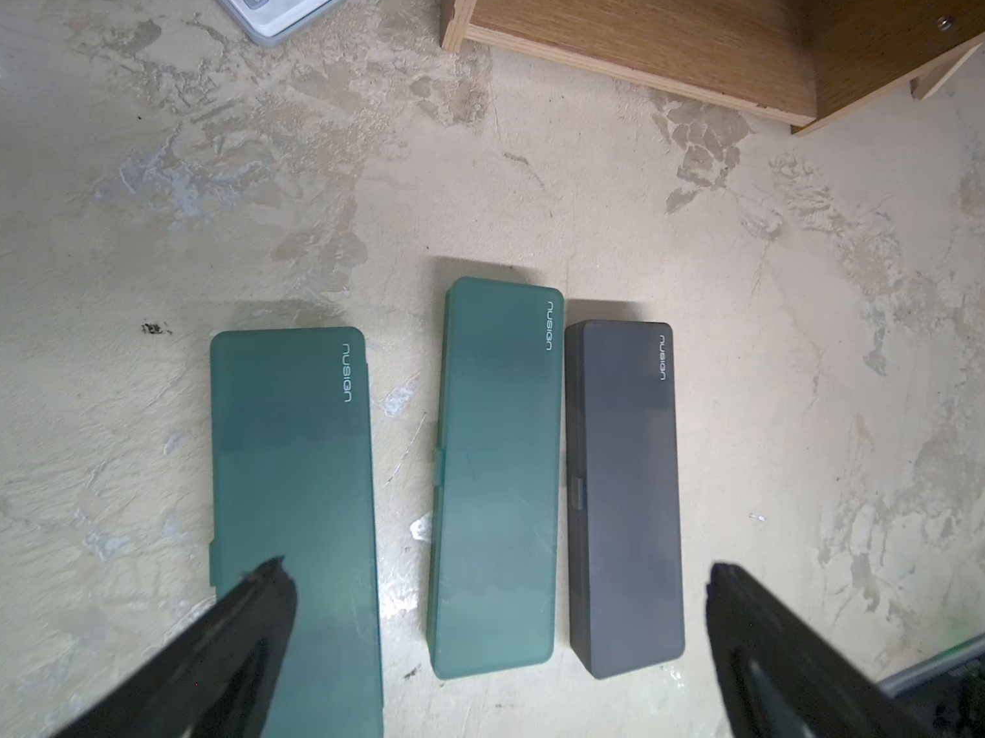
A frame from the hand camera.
In the gripper's forward direction, the gap from the tips to the black case near column 625, row 569 measures 11.0 centimetres.
The lateral offset of the black case near column 625, row 569 from the gripper fingertips is 7.1 centimetres right.
